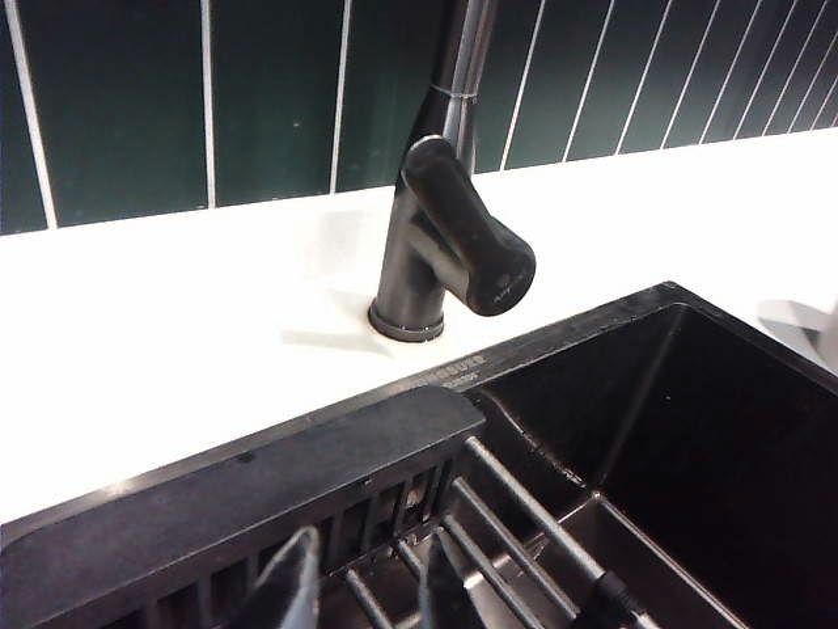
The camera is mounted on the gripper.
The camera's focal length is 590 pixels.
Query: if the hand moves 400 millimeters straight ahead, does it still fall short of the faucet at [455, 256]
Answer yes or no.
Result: no
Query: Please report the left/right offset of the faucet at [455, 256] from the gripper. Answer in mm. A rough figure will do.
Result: right 19 millimeters
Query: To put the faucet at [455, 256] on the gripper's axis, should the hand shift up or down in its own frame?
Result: down
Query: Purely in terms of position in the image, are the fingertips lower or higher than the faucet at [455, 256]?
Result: lower
